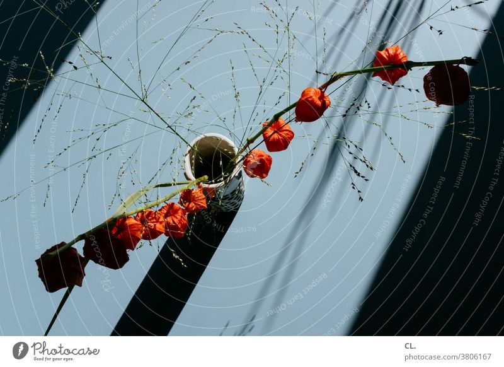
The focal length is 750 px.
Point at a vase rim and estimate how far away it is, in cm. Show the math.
Location: (189, 166)
Opposite edges: (199, 185), (222, 135)
Size in pixels = √((222 − 199)² + (185 − 135)²) = 55 px
Real size ≈ 7.8 cm
Distance from the camera = focal length × real size ÷ size in pixels = 750 × 7.8 ÷ 55 = 106.4 cm
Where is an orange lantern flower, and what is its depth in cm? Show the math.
Location: (60, 268)
Opposite edges: (38, 273), (83, 263)
Size in pixels = √((83 − 38)² + (273 − 263)²) = 46 px
Real size ≈ 5.7 cm
Distance from the camera = focal length × real size ÷ size in pixels = 750 × 5.7 ÷ 46 = 92.9 cm
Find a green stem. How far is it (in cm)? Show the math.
Location: (346, 74)
Opposite edges: (229, 163), (475, 58)
Size in pixels = √((475 − 229)² + (163 − 58)²) = 267 px
Real size ≈ 31.4 cm
Distance from the camera = focal length × real size ÷ size in pixels = 750 × 31.4 ÷ 267 = 88.2 cm
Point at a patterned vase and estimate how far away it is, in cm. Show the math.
Location: (214, 167)
Opposite edges: (200, 135), (234, 210)
Size in pixels = √((234 − 200)² + (210 − 135)²) = 82 px
Real size ≈ 12.2 cm
Distance from the camera = focal length × real size ÷ size in pixels = 750 × 12.2 ÷ 82 = 111.6 cm
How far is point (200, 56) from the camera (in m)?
1.362
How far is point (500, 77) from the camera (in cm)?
136.1
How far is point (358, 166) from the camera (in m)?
1.328
